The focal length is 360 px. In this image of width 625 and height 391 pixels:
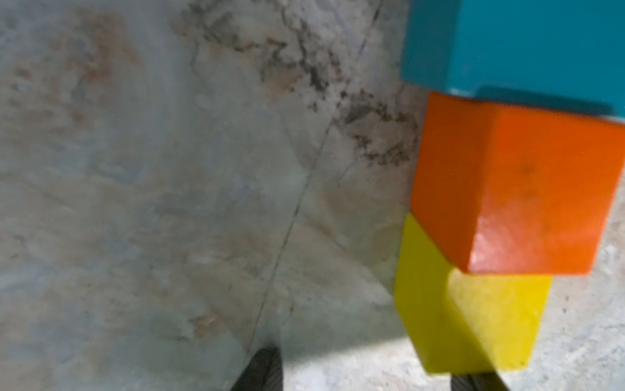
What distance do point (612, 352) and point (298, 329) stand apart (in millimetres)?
109

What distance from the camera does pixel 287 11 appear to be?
0.239ft

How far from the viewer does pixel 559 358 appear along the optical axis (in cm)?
11.5

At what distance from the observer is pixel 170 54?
0.075 m

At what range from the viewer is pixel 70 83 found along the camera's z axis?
0.076 metres

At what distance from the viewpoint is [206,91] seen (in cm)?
7.8

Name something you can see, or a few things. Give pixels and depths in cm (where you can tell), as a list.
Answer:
- teal block (548, 19)
- orange cube (520, 184): 5.8 cm
- yellow block (482, 325): 7.4 cm

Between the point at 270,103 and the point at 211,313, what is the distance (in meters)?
0.051

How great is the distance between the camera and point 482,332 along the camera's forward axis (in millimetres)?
75

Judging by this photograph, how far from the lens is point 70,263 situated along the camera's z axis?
89 mm

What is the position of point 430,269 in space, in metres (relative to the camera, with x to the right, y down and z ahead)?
(0.026, 0.015, 0.077)

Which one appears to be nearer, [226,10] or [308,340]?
[226,10]

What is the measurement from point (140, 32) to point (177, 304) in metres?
0.058

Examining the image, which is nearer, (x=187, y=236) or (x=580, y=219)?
(x=580, y=219)

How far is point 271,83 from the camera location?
0.255ft

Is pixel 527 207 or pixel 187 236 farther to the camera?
pixel 187 236

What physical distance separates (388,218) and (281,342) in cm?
4.1

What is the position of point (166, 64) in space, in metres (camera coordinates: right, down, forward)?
(-0.028, -0.025, 0.075)
